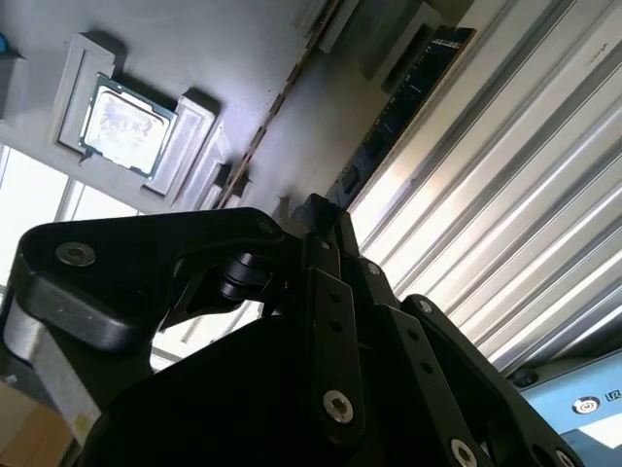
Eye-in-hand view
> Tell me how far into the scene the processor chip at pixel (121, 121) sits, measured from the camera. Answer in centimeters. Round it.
Around 18 centimeters.
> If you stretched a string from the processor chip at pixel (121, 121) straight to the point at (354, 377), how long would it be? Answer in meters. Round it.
Around 0.16 meters.
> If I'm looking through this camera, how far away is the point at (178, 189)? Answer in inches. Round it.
The point at (178, 189) sits about 8 inches away.
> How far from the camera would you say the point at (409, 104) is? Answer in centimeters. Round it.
Approximately 13 centimeters.
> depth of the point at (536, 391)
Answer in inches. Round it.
Around 10 inches.
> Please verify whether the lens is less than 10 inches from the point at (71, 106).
Yes.
